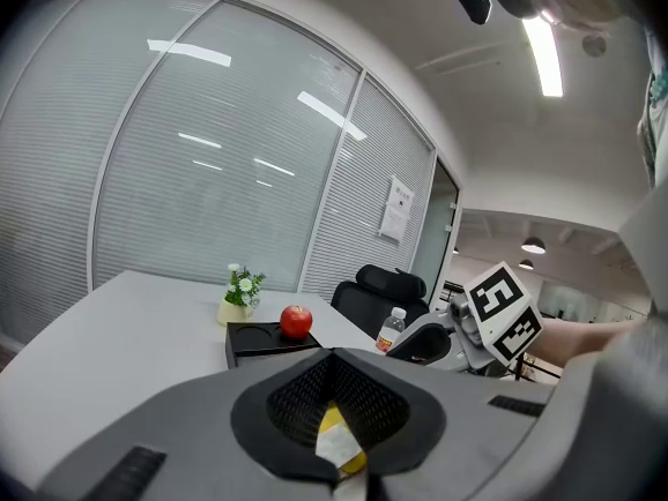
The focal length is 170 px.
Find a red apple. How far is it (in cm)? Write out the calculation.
Position in the image: (296, 321)
Endpoints: (280, 322), (311, 322)
Size in the image = 311 − 280 = 31 px
True size ≈ 7.4 cm
Distance from the camera = focal length × true size / size in the image = 170 × 7.4 / 31 = 40.6 cm
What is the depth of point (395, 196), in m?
1.328
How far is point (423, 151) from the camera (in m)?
1.468
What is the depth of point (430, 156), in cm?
154.2
